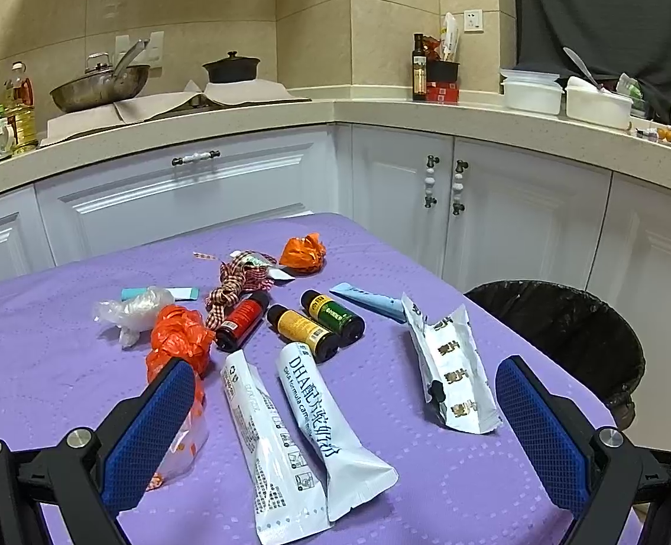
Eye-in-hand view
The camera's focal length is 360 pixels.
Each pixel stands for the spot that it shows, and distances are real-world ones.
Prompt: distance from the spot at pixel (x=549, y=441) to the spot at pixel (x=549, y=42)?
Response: 136.5 cm.

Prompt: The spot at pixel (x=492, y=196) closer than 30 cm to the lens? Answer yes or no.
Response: No.

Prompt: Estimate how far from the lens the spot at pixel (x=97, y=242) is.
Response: 72.3 cm.

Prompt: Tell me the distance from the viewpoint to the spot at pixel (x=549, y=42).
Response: 91.2 cm.

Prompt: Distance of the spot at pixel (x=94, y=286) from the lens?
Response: 39.8 cm.

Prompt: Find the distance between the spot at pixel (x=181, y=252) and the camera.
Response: 47.9 cm.

